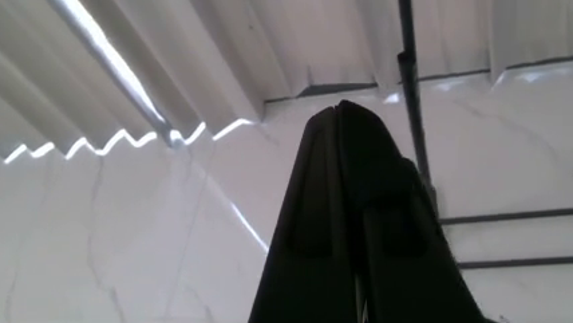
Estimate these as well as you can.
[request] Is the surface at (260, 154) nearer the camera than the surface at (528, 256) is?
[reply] no
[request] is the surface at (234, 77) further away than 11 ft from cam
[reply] no
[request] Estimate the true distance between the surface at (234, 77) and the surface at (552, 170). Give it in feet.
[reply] 3.7 ft
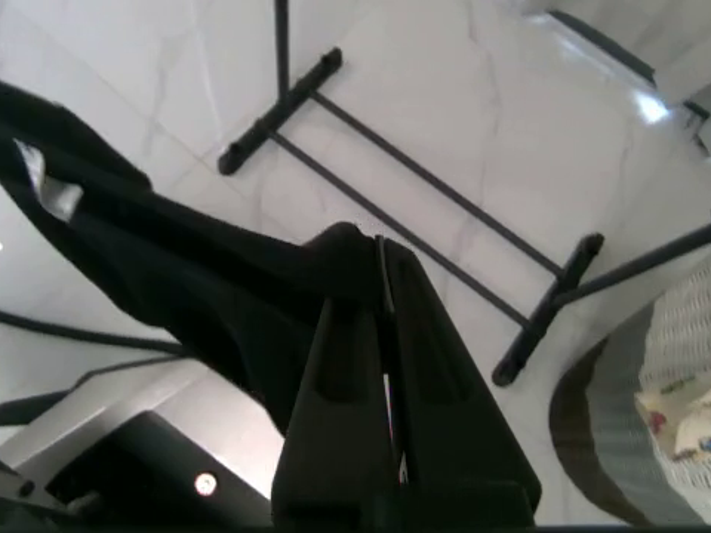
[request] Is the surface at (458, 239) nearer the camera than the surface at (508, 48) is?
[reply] yes
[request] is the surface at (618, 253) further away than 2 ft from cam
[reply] yes
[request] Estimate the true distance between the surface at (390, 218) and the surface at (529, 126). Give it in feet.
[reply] 1.4 ft
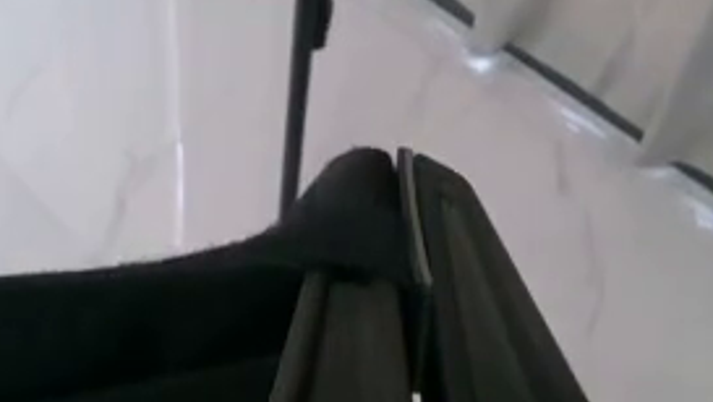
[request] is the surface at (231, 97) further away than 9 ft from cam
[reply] no
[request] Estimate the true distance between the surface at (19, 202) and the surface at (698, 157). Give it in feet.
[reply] 3.9 ft
